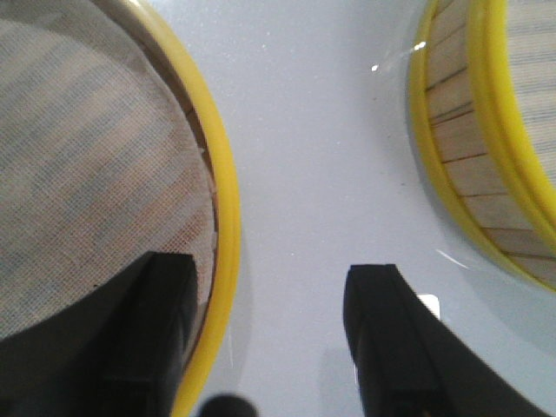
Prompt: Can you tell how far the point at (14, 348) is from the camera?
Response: 7 centimeters

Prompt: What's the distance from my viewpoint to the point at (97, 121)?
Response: 17 centimeters

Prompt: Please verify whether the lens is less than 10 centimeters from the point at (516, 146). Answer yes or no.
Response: No

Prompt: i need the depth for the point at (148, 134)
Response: 17 centimeters

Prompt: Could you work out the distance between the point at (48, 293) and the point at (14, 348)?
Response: 11 centimeters

